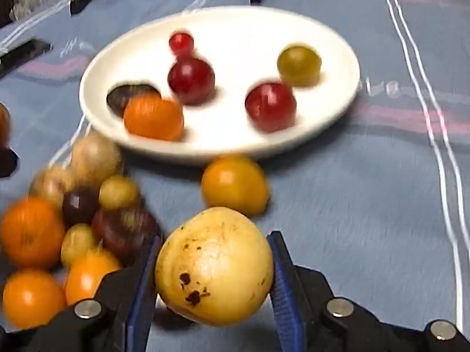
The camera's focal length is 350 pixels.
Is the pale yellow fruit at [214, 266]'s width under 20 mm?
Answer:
no
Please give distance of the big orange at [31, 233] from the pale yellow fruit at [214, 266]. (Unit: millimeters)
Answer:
145 mm
